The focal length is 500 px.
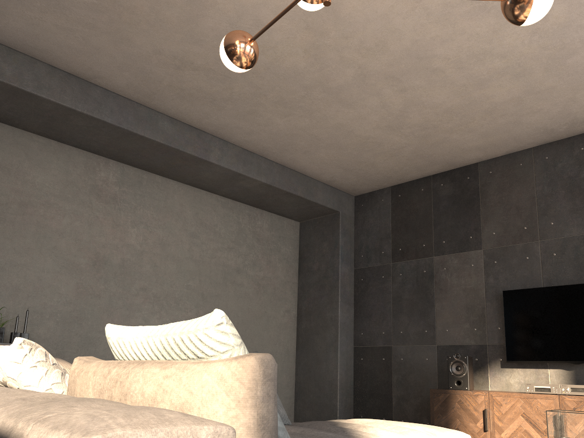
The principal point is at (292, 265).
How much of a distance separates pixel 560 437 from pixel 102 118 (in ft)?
13.4

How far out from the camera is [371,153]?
5543 mm

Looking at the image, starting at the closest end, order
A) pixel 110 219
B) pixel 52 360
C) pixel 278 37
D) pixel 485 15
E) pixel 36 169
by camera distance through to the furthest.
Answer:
pixel 52 360 < pixel 485 15 < pixel 278 37 < pixel 36 169 < pixel 110 219

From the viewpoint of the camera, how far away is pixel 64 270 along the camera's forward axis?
4714 millimetres

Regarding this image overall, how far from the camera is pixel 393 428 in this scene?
112 inches

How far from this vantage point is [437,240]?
5.88 metres

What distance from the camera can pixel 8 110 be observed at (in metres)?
4.25

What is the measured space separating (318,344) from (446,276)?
72.7 inches

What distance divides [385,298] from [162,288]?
268 cm

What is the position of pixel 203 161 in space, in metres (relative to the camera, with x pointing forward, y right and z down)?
(5.16, -0.91, -1.07)

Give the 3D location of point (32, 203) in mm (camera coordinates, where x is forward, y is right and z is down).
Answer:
(4586, -2360, -563)

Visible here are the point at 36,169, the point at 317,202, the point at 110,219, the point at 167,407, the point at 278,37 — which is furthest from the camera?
the point at 317,202

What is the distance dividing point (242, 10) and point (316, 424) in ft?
8.94

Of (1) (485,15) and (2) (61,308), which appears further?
(2) (61,308)

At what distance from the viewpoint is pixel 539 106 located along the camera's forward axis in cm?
450

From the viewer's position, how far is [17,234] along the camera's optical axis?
4461mm

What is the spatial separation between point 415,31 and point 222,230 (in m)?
3.32

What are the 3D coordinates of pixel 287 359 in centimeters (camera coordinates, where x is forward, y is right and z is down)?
(662, -6, 124)

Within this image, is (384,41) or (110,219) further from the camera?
(110,219)

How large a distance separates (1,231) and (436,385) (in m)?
4.59

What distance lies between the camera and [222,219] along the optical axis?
6.14 m

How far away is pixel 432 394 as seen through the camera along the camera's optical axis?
16.5 feet

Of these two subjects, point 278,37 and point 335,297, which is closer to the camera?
point 278,37
